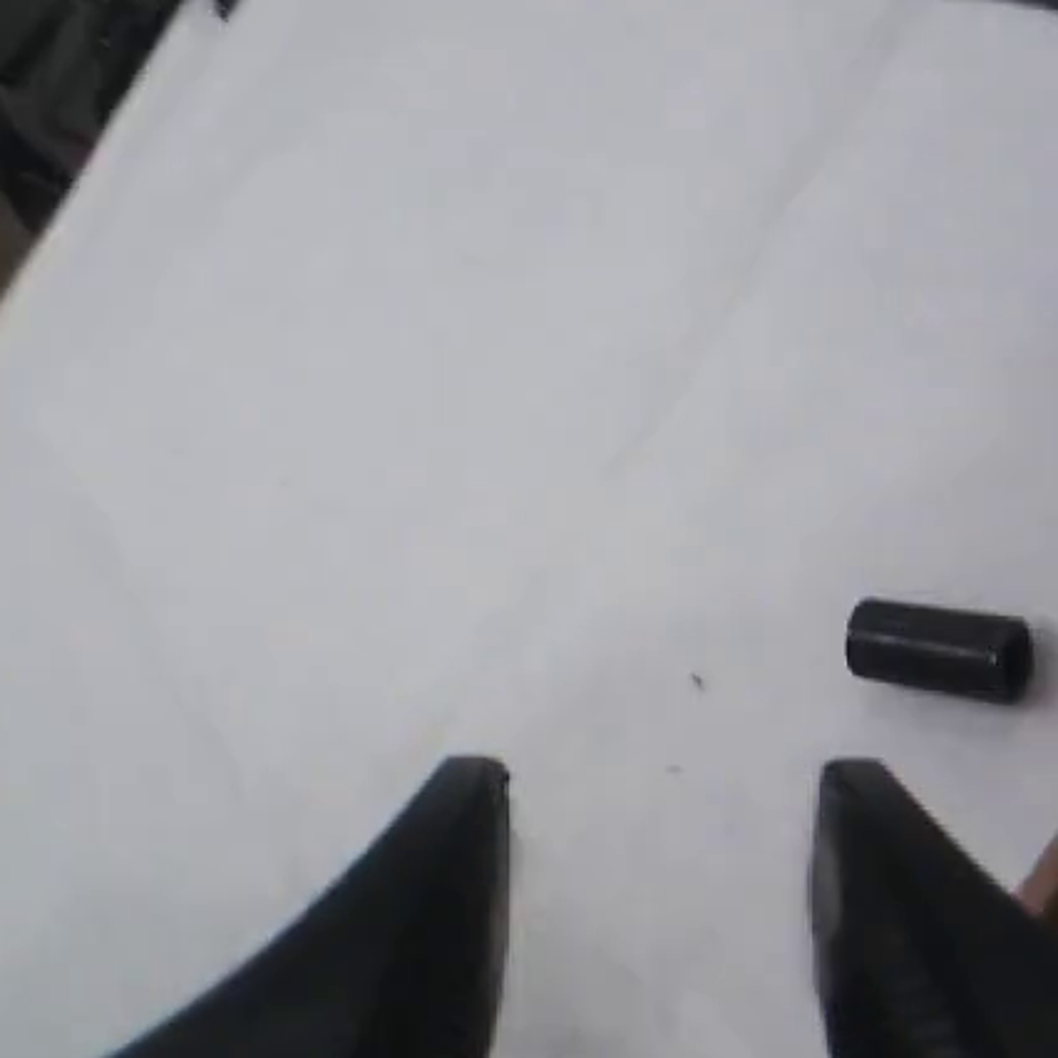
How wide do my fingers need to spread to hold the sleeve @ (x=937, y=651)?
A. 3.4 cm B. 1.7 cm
B. 1.7 cm
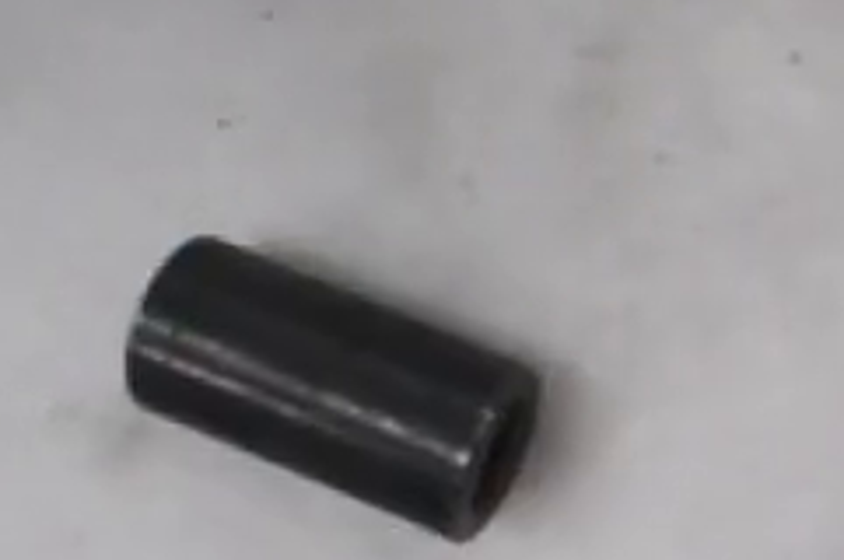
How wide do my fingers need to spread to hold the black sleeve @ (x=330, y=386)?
1.7 cm
